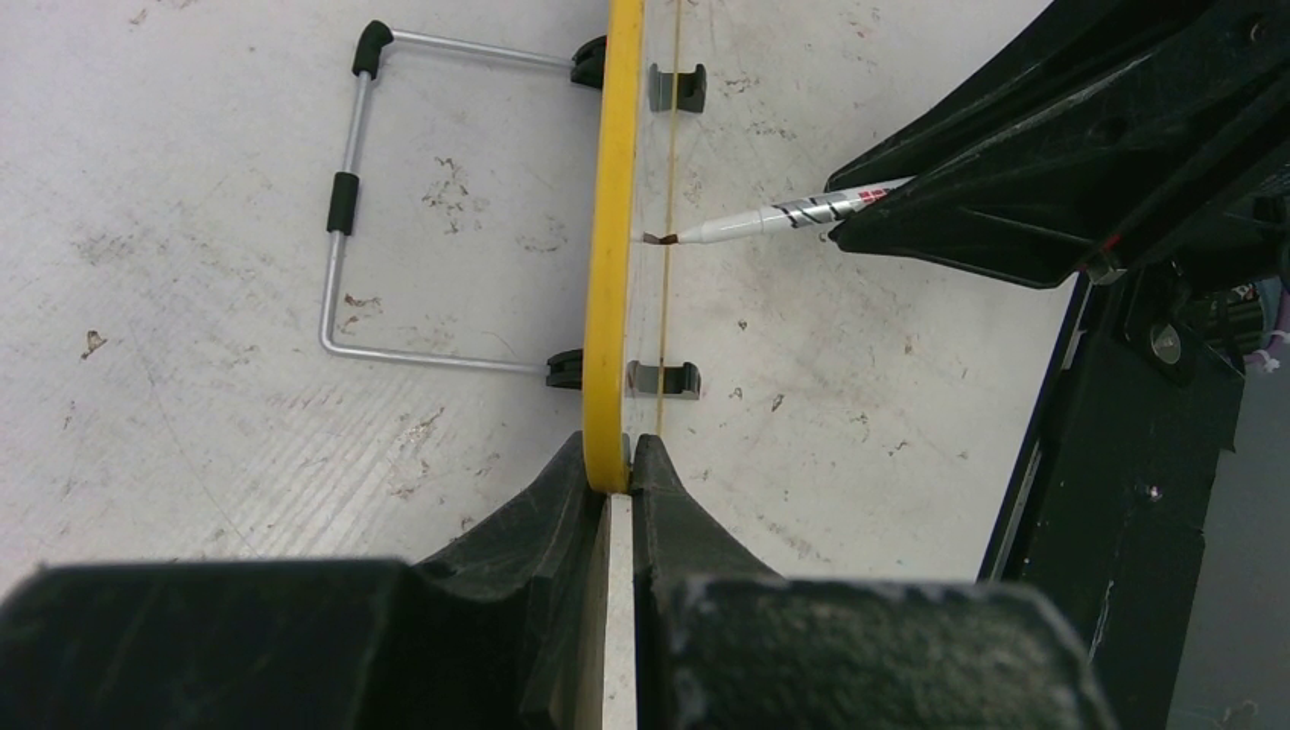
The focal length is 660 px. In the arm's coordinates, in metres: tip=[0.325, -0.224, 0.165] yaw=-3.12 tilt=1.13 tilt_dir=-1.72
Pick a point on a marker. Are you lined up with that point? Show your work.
Marker: at (822, 209)
Where the gripper would land if lowered straight down: (512, 481)
Gap right in the image ≈ 0.081 m
Gap up in the image ≈ 0.088 m
Image right, in the arm's axes = (cos(yaw), sin(yaw)) = (cos(-3.12), sin(-3.12)) = (-1.000, -0.022)
Image up, in the arm's axes = (-sin(yaw), cos(yaw)) = (0.022, -1.000)
Move = gap right * image right + gap up * image up = 0.081 * (-1.000, -0.022) + 0.088 * (0.022, -1.000) = (-0.079, -0.090) m
New position = tip + move = (0.325, -0.224) + (-0.079, -0.090) = (0.246, -0.314) m
Distance to move = sqrt((-0.079)^2 + (-0.090)^2) = 0.120 m
Lined up (within 0.02 m)? 0.120 >= 0.02, so no
